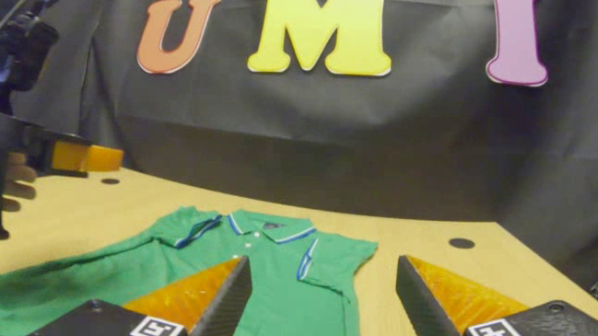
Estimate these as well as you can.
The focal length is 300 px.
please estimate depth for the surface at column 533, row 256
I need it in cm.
40 cm.

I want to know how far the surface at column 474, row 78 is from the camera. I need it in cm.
51 cm.

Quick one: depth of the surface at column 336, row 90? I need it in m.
0.62 m.

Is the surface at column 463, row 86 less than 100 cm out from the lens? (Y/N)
Y.

